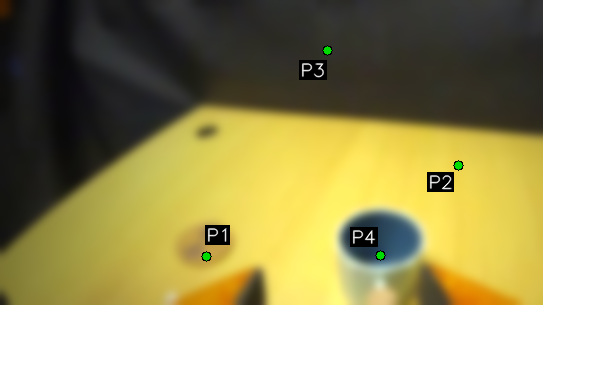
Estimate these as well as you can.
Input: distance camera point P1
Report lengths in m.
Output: 0.373 metres
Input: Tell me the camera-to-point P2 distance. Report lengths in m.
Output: 0.450 metres
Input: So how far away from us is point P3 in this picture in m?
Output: 0.600 metres
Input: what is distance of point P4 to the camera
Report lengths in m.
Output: 0.296 metres
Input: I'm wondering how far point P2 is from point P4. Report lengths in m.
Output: 0.277 metres
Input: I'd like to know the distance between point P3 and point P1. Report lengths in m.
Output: 0.499 metres
